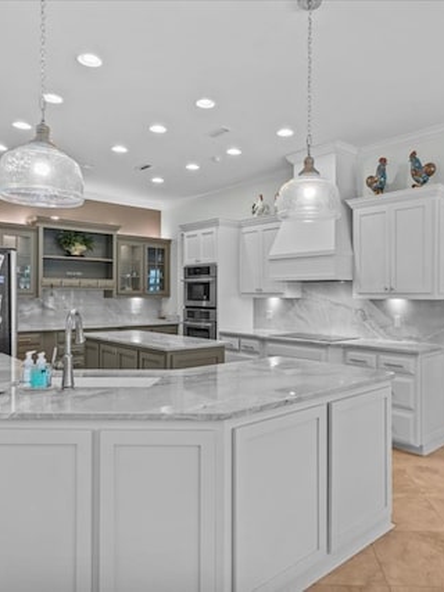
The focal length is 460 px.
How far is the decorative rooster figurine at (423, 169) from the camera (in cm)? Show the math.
Edge pixels: (414, 150), (414, 187)
True size: about 35.1 cm
Apparent size = 187 - 150 = 37 px
Distance = focal length * true size / apparent size = 460 * 35.1 / 37 = 436.4 cm
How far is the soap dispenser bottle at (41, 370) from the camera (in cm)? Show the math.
Edge pixels: (40, 351), (40, 388)
True size: about 16.9 cm
Apparent size = 388 - 351 = 37 px
Distance = focal length * true size / apparent size = 460 * 16.9 / 37 = 210.1 cm
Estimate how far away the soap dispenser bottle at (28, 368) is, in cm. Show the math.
Edge pixels: (32, 350), (24, 386)
True size: about 17.4 cm
Apparent size = sqrt((32 - 24)^2 + (386 - 350)^2) = 37 px
Distance = focal length * true size / apparent size = 460 * 17.4 / 37 = 216.3 cm
